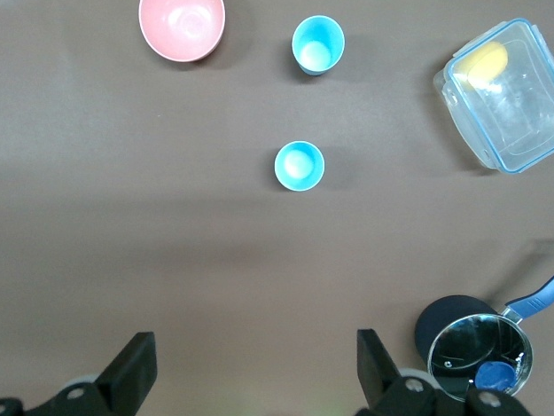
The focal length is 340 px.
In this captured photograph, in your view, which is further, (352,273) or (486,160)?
(352,273)

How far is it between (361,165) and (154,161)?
0.370m

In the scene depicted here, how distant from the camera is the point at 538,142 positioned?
1.717 ft

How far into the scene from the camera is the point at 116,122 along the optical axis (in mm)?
615

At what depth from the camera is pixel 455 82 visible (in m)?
0.513

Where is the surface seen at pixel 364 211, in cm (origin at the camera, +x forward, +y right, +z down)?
(61.5, 15.8, 0.6)

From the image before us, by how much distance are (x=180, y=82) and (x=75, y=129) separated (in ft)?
0.696

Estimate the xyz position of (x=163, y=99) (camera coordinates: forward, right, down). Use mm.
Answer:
(604, -199, -190)

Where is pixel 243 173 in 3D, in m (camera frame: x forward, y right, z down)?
(0.617, -0.060, -0.062)

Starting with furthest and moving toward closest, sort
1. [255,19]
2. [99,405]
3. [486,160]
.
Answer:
[255,19] > [486,160] > [99,405]

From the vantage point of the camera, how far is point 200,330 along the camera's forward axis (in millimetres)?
674

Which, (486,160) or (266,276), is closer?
(486,160)

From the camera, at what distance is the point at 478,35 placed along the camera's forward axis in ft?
1.824

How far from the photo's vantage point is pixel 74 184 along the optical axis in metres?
0.639

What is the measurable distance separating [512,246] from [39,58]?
0.909 m

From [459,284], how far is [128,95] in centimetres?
69.1

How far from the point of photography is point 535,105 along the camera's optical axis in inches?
20.42

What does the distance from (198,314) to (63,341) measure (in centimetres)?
29.2

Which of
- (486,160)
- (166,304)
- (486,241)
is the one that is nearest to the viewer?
(486,160)

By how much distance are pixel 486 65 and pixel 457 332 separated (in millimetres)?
427

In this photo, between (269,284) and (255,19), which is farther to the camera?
(269,284)

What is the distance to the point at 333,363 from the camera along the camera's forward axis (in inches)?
26.37

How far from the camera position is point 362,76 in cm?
57.8
